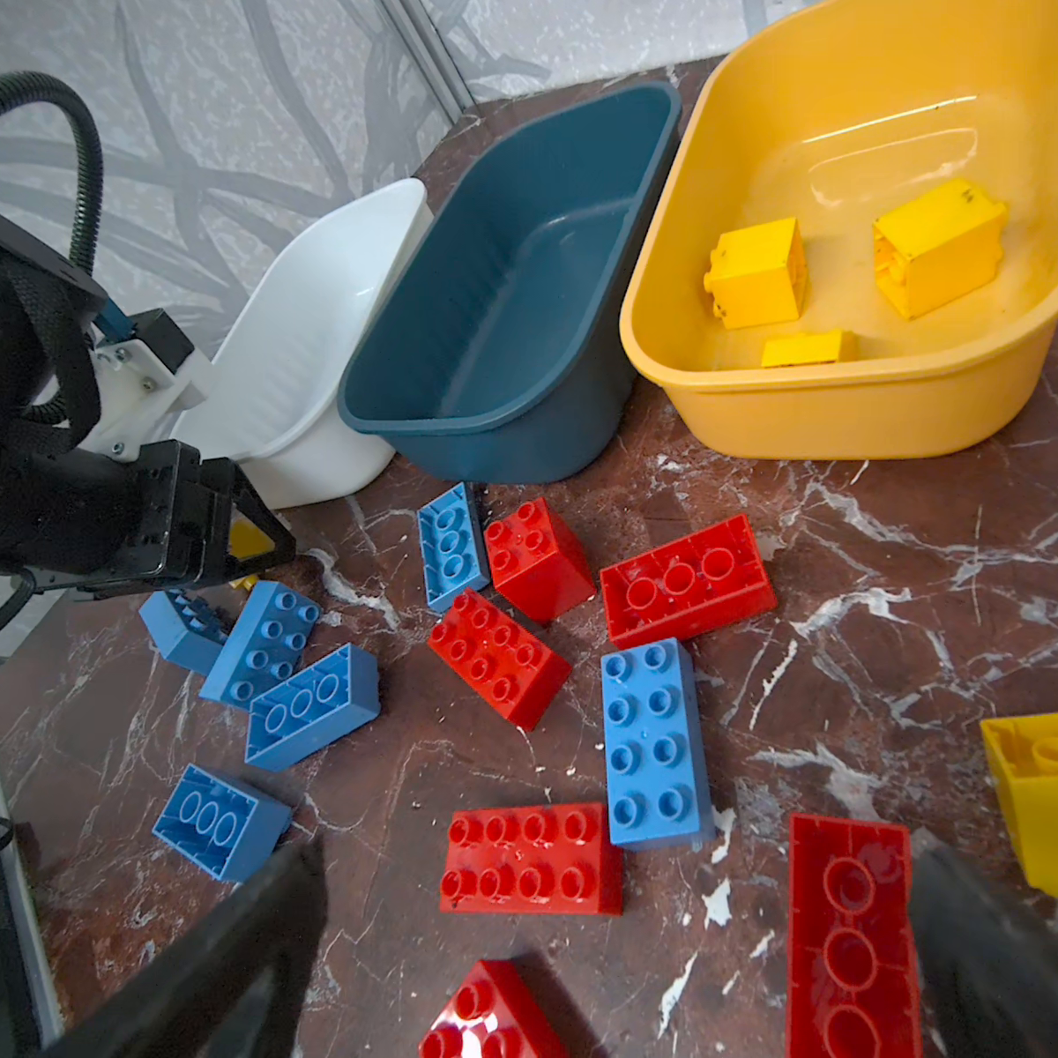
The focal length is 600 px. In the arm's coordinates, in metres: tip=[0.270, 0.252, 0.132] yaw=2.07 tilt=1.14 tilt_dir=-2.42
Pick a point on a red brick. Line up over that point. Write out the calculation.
Red brick: at (851, 934)
Going straight down, the gripper lands at: (771, 928)
Gap right in the image ≈ 0.025 m
Gap up in the image ≈ -0.004 m
Image right, in the arm's axes = (cos(yaw), sin(yaw)) = (cos(2.07), sin(2.07)) = (-0.479, 0.878)
Image up, in the arm's axes = (-sin(yaw), cos(yaw)) = (-0.878, -0.479)
Move = gap right * image right + gap up * image up = 0.025 * (-0.479, 0.878) + (-0.004) * (-0.878, -0.479) = (-0.008, 0.024) m
Target = tip + move = (0.270, 0.252) + (-0.008, 0.024) = (0.262, 0.276) m
Length of the move = sqrt((-0.008)^2 + 0.024^2) = 0.025 m
Lined up already (within 0.02 m)? 0.025 >= 0.02, so no
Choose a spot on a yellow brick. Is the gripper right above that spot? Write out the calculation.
Yellow brick: at (249, 540)
Going straight down, the gripper lands at: (771, 928)
Gap right in the image ≈ -0.268 m
Gap up in the image ≈ 0.190 m
Image right, in the arm's axes = (cos(yaw), sin(yaw)) = (cos(2.07), sin(2.07)) = (-0.479, 0.878)
Image up, in the arm's axes = (-sin(yaw), cos(yaw)) = (-0.878, -0.479)
Move = gap right * image right + gap up * image up = -0.268 * (-0.479, 0.878) + 0.190 * (-0.878, -0.479) = (-0.038, -0.326) m
Target = tip + move = (0.270, 0.252) + (-0.038, -0.326) = (0.232, -0.074) m
Length of the move = sqrt((-0.038)^2 + (-0.326)^2) = 0.328 m
Lined up (within 0.02 m)? 0.328 >= 0.02, so no
